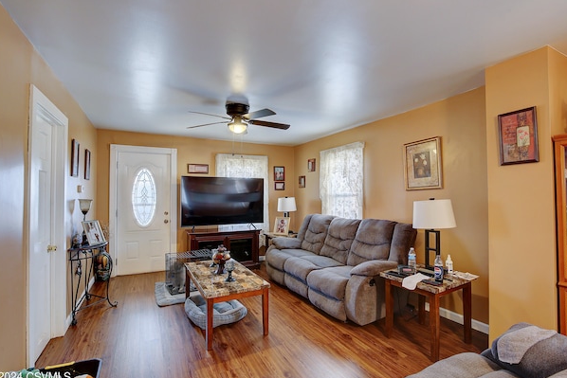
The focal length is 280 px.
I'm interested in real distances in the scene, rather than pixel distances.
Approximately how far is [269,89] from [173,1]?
142 cm

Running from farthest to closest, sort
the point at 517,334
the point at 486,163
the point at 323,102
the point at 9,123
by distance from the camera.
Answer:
1. the point at 323,102
2. the point at 486,163
3. the point at 9,123
4. the point at 517,334

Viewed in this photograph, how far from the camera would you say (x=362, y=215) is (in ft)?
14.1

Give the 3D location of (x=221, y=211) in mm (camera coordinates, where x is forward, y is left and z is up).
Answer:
(5240, 1146, -423)

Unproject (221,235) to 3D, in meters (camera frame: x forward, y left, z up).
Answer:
(5.08, 1.11, -0.84)

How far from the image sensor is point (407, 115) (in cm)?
364

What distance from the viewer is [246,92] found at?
10.0ft

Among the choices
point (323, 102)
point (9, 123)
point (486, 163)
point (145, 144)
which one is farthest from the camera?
point (145, 144)

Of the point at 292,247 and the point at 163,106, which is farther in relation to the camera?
the point at 292,247

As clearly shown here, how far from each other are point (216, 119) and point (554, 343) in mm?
4021

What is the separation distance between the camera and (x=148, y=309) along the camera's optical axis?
3459 mm

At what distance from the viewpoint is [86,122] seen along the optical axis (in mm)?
4029

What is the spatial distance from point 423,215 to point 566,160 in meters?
1.07

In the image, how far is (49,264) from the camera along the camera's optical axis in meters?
2.74

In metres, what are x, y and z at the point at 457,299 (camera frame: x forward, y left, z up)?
(3.00, -1.90, -1.21)

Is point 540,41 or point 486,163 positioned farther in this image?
point 486,163

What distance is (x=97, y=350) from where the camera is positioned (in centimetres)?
255

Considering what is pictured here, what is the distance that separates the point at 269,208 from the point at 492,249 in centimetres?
426

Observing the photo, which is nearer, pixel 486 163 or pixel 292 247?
pixel 486 163

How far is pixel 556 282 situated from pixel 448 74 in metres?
1.89

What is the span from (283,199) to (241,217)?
89 cm

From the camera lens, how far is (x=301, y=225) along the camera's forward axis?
547 cm

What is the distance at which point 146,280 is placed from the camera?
4594mm
